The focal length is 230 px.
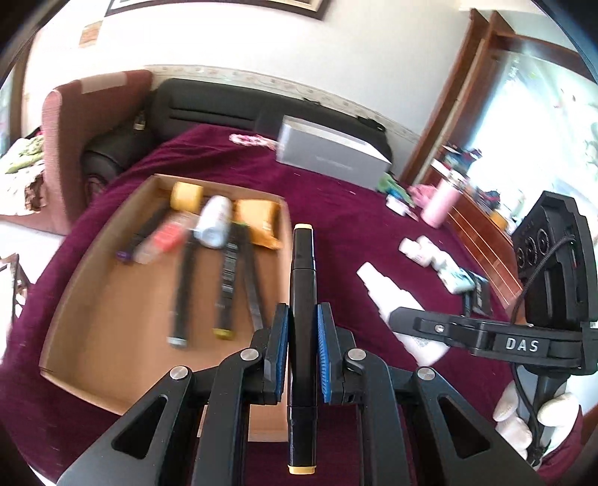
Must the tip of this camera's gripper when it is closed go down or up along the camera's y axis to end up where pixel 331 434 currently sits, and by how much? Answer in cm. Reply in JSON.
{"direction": "down", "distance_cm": 11.6}

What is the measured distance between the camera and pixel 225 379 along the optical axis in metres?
0.063

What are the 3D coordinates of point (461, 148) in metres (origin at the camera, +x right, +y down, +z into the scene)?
(1.018, -0.658, 1.069)

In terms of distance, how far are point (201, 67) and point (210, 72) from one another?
0.090 meters

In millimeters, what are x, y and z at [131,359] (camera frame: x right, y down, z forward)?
(-136, 86, 132)

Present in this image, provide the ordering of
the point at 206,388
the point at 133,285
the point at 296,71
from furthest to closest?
the point at 296,71
the point at 133,285
the point at 206,388

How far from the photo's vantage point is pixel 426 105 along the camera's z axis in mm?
1475

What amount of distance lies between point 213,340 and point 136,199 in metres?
0.202

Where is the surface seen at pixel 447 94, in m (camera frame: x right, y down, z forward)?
(1.147, -1.234, 1.176)

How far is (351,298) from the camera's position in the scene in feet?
0.913

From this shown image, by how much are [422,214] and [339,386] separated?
2.203ft

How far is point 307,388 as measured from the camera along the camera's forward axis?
0.090 metres

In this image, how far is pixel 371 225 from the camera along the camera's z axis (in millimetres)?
447

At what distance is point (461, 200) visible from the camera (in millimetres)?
1067

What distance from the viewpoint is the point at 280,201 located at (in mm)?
324

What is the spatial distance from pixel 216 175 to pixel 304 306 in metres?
0.360

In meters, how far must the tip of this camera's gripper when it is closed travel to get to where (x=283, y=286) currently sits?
0.112

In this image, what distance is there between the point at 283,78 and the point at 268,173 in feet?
4.575

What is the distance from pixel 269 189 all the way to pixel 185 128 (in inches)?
47.37

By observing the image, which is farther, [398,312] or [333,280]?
[333,280]

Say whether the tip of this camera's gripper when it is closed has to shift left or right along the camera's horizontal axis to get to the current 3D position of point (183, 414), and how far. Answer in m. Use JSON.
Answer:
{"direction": "left", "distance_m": 0.035}

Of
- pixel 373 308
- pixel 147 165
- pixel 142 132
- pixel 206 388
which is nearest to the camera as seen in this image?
pixel 206 388

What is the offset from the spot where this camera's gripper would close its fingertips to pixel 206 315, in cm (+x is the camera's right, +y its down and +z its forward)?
(-8.5, 2.2, 6.0)

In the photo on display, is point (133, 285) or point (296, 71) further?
point (296, 71)

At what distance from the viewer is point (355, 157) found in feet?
1.746

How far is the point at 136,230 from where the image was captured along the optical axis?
231 mm
